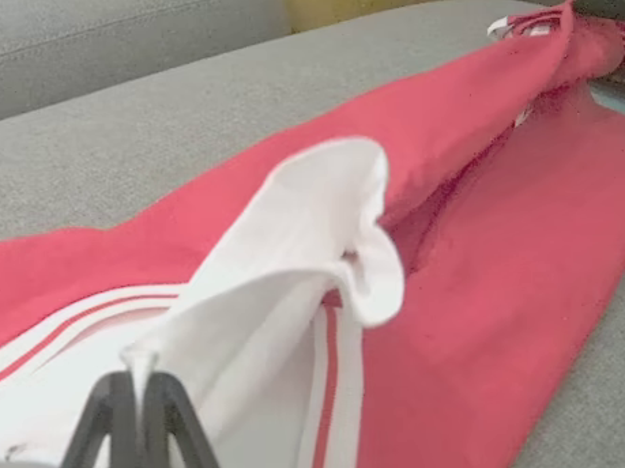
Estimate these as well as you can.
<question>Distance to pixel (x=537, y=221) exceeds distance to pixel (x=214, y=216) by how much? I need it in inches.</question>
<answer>2.7 in.</answer>
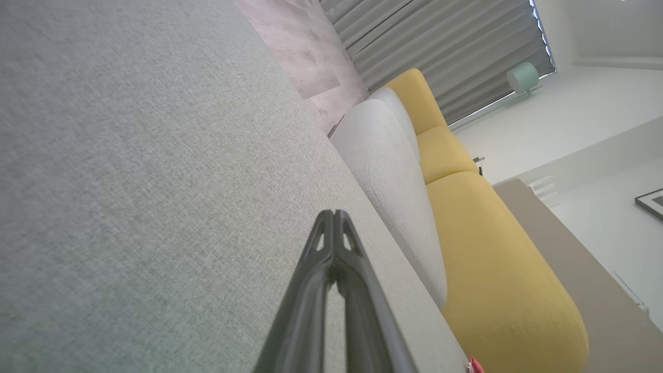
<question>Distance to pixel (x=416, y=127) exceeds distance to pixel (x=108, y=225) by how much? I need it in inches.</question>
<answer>101.3 in.</answer>
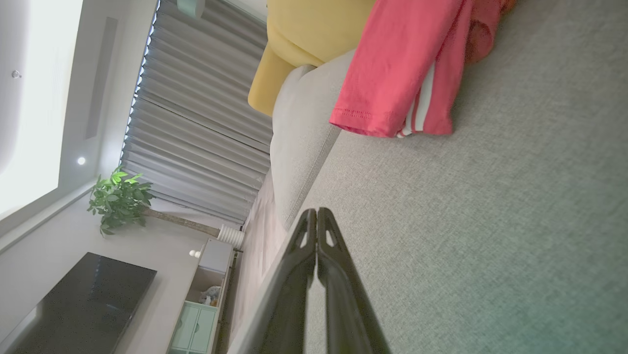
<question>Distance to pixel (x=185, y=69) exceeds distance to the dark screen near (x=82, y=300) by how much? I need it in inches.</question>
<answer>53.0 in.</answer>
